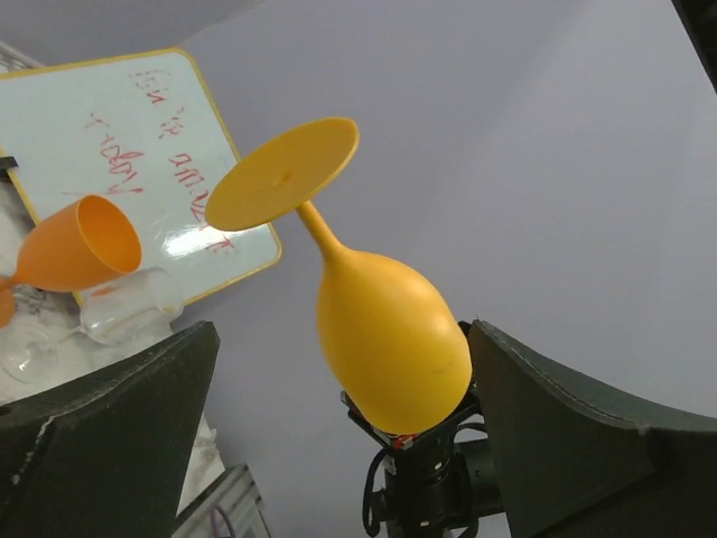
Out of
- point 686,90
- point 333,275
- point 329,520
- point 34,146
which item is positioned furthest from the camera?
point 329,520

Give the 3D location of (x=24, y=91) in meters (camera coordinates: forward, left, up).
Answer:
(0.541, 0.421, 0.228)

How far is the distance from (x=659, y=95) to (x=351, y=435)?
0.733m

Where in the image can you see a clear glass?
[129, 308]

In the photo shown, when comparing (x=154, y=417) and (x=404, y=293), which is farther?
(x=404, y=293)

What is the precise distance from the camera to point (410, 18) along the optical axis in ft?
2.376

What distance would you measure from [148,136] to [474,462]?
1.897 feet

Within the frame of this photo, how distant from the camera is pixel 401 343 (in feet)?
0.730

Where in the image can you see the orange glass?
(387, 336)

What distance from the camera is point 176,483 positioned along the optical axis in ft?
0.373

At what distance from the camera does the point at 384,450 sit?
13.84 inches

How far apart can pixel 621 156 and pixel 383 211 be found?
379 millimetres

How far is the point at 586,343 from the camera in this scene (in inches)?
27.21

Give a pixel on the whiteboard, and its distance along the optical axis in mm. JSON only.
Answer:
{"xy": [134, 146], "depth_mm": 596}

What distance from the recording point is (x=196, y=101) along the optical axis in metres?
0.646

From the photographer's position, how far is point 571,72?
68.2 centimetres

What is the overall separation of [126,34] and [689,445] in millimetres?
905

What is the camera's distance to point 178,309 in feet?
1.550

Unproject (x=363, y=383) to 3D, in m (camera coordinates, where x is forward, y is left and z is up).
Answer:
(0.237, -0.001, -0.059)

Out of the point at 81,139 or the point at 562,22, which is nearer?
the point at 81,139
